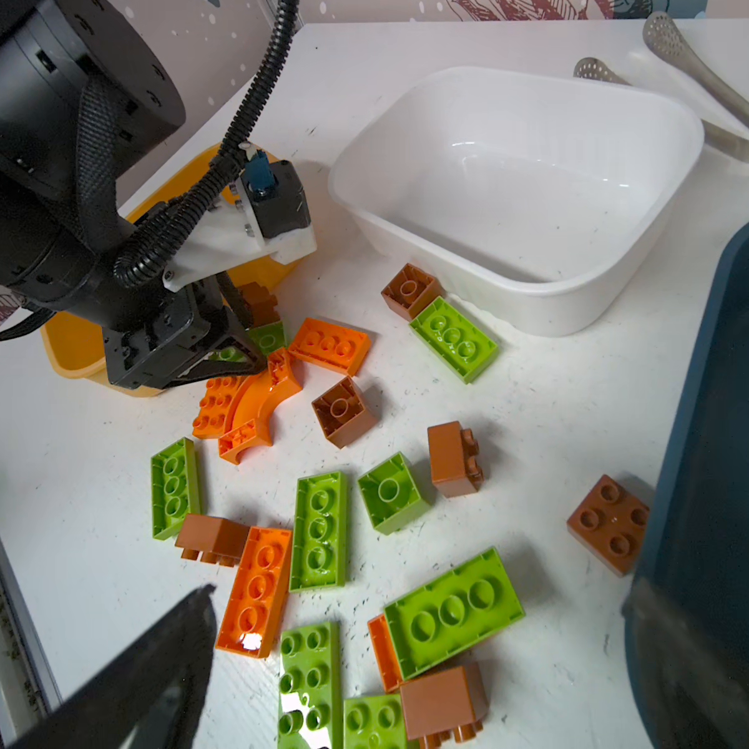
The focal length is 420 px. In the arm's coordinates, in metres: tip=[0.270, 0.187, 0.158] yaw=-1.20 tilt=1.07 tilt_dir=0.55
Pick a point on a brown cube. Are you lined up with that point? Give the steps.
Brown cube: at (608, 521)
Where the gripper would land if it went straight down: (513, 635)
Offset right in the image: about 0.054 m
Offset up in the image: about 0.042 m
Image right, in the arm's axes = (cos(yaw), sin(yaw)) = (cos(-1.20), sin(-1.20)) = (0.362, -0.932)
Image up, in the arm's axes = (-sin(yaw), cos(yaw)) = (0.932, 0.362)
Move = offset right * image right + offset up * image up = 0.054 * (0.362, -0.932) + 0.042 * (0.932, 0.362) = (0.059, -0.035) m
Goal = tip + move = (0.270, 0.187) + (0.059, -0.035) = (0.329, 0.152) m
Distance to move = sqrt(0.059^2 + (-0.035)^2) = 0.069 m
Lined up (within 0.02 m)? 0.069 >= 0.02, so no
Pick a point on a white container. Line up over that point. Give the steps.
White container: at (509, 180)
Where the gripper would land if it went straight down: (513, 635)
Offset right in the image: about 0.036 m
Offset up in the image: about 0.313 m
Image right, in the arm's axes = (cos(yaw), sin(yaw)) = (cos(-1.20), sin(-1.20)) = (0.362, -0.932)
Image up, in the arm's axes = (-sin(yaw), cos(yaw)) = (0.932, 0.362)
Move = offset right * image right + offset up * image up = 0.036 * (0.362, -0.932) + 0.313 * (0.932, 0.362) = (0.305, 0.080) m
Goal = tip + move = (0.270, 0.187) + (0.305, 0.080) = (0.575, 0.267) m
Distance to move = sqrt(0.305^2 + 0.080^2) = 0.315 m
Lined up before moving (within 0.02 m)? 0.315 >= 0.02, so no
